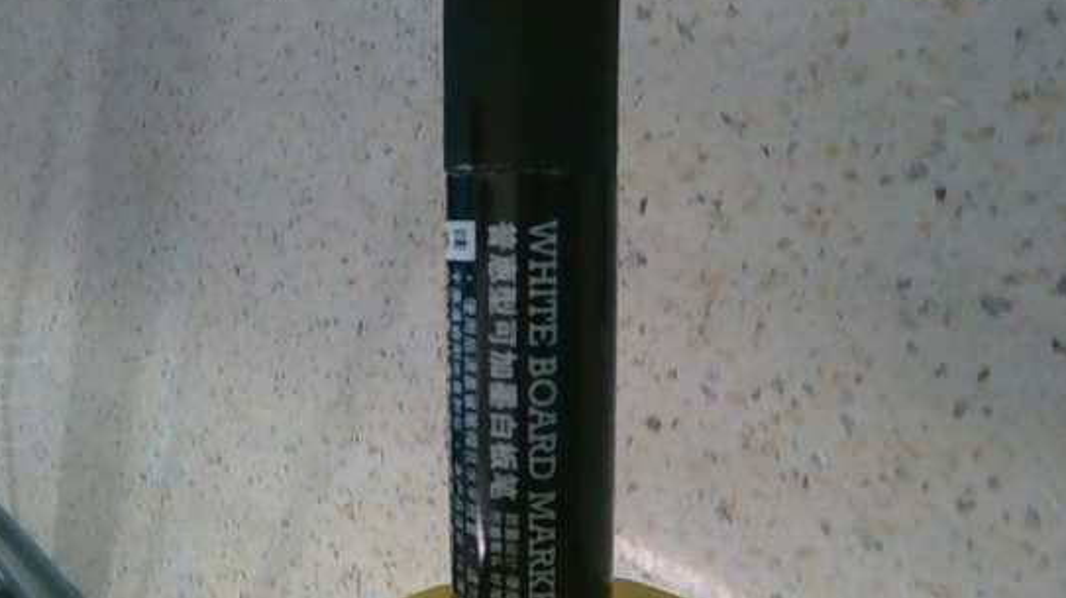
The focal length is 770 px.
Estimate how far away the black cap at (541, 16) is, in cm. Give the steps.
Physical size: about 1.5 cm
Edges: (444, 16), (617, 16)
Apparent size = 617 - 444 = 173 px
Depth = focal length * physical size / apparent size = 770 * 1.5 / 173 = 6.7 cm
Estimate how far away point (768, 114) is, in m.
0.151
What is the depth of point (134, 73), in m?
0.328
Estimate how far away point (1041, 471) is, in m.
0.125
